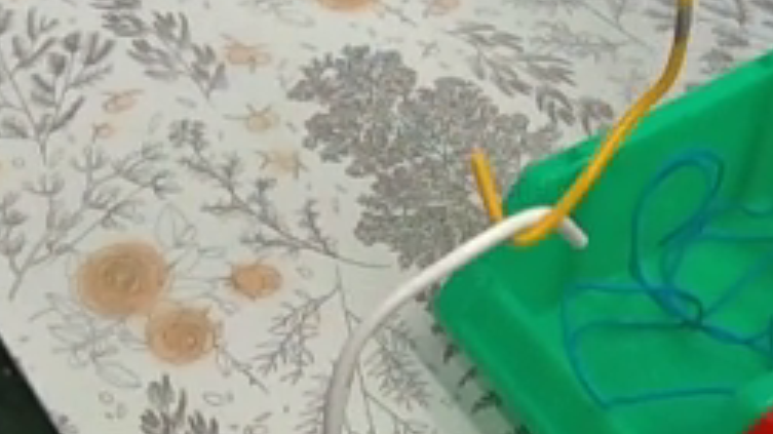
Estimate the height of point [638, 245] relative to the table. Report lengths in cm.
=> 2.2
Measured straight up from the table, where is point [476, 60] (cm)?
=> 0.0
